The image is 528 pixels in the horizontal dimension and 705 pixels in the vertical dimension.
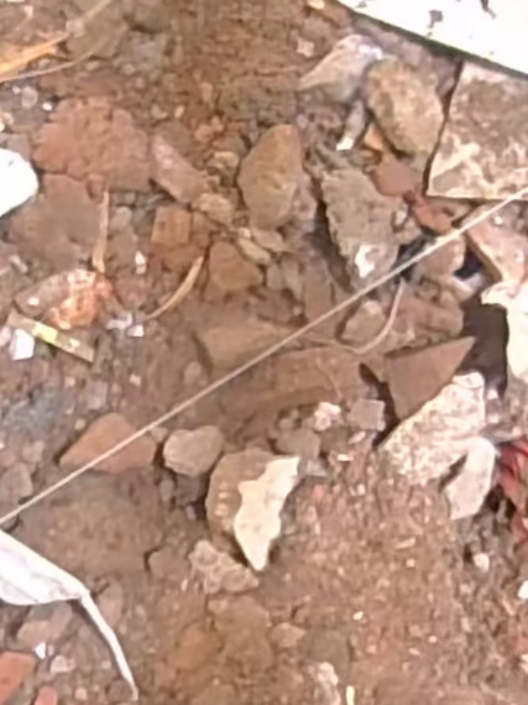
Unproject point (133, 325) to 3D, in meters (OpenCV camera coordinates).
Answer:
(-0.074, -0.016, 0.497)

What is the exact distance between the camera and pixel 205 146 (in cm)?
50.3

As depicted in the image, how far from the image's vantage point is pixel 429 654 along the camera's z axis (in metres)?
0.507

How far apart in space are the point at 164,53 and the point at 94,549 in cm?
28.1

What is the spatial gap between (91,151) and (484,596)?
1.127ft

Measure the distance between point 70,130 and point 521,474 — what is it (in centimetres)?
33.3

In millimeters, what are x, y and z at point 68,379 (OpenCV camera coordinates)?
(-109, 15, 487)

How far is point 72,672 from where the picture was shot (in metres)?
0.478

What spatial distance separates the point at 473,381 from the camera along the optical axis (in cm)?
50.7

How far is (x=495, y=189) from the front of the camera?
1.672 feet

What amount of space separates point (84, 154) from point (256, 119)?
0.102 meters

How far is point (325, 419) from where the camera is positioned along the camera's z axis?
52.0 cm

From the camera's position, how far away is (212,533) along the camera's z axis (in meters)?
0.497

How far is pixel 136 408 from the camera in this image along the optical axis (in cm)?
49.7

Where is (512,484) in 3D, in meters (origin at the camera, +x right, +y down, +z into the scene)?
(0.150, 0.080, 0.544)

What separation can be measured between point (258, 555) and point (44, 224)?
8.45 inches

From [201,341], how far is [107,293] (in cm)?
6.0

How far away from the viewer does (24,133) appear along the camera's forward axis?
0.476 meters
